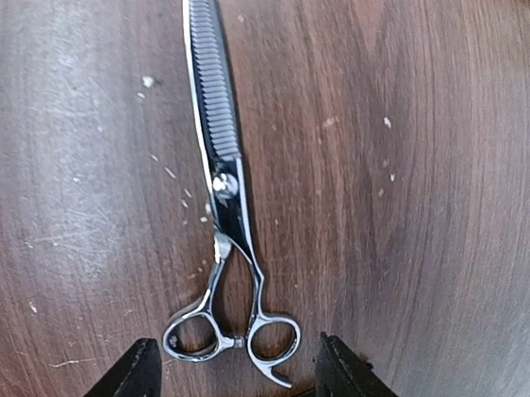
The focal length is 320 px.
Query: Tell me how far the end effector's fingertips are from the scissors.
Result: About 8.2 centimeters straight-line.
